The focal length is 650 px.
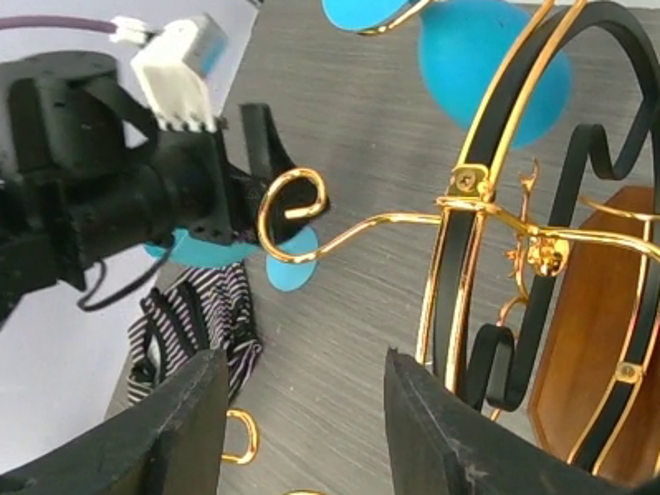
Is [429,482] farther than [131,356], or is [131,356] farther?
[131,356]

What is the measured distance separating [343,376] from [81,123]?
0.356 m

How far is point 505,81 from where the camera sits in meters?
0.255

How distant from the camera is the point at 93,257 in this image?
1.277 feet

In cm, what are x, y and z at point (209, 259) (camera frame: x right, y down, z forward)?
(-11.1, 1.1, 59.3)

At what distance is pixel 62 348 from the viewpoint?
85.4 centimetres

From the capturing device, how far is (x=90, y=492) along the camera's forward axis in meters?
0.066

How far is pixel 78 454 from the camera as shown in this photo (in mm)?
83

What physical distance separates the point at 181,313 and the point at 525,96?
0.596 meters

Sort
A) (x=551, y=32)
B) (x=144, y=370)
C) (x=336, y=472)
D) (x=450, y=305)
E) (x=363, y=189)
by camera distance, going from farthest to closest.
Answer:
(x=144, y=370)
(x=363, y=189)
(x=336, y=472)
(x=551, y=32)
(x=450, y=305)

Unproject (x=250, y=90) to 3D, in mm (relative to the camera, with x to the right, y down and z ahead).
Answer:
(-99, -195, 821)

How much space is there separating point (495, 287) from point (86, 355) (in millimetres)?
593

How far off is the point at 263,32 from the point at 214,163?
1.462 ft

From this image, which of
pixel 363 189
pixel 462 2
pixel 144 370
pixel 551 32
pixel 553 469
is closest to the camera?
pixel 553 469

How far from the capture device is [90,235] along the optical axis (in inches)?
15.01

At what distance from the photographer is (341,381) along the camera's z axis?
0.617 meters

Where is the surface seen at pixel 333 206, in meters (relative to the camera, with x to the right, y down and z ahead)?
(0.003, -0.042, 0.680)

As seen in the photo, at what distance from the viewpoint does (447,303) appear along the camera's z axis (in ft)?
0.776

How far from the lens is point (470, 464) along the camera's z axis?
8.0cm

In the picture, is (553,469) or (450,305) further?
(450,305)

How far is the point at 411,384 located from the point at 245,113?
350mm

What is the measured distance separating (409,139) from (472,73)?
24.2 centimetres

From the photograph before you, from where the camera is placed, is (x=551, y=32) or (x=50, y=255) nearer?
(x=551, y=32)
